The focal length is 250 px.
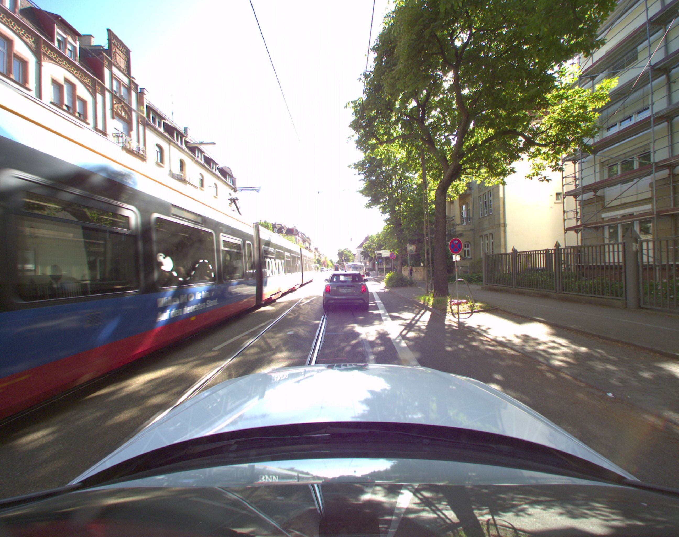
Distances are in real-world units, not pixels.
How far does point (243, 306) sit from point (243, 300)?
0.66 feet

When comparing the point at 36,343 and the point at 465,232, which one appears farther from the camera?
the point at 465,232

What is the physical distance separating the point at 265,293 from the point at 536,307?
9.67 metres

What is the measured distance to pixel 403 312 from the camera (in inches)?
354

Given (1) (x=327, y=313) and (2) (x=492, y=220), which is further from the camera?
(2) (x=492, y=220)

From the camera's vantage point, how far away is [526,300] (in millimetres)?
9727

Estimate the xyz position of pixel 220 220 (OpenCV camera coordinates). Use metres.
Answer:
(-3.16, -1.17, 6.46)

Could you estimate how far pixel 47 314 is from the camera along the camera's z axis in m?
2.55

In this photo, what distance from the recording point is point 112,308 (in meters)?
3.27

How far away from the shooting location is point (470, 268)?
26.8 m

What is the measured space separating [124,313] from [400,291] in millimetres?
15125

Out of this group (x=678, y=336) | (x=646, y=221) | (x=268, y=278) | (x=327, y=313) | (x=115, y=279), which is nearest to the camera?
(x=115, y=279)

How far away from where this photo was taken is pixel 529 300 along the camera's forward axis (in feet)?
32.0

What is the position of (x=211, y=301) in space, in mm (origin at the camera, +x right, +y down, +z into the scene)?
(-3058, 782, 5858)

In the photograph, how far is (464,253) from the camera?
88.0ft

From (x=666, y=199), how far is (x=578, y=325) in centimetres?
1090

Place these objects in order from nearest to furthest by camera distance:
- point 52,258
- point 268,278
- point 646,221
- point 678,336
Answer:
1. point 52,258
2. point 678,336
3. point 268,278
4. point 646,221

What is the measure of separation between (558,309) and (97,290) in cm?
1074

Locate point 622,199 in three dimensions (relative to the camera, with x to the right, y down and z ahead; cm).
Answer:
(1423, -341, 1301)

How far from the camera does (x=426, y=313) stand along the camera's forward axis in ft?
28.9

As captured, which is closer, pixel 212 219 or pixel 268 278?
pixel 212 219

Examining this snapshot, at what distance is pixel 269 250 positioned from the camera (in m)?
11.0

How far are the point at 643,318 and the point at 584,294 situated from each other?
3.56m
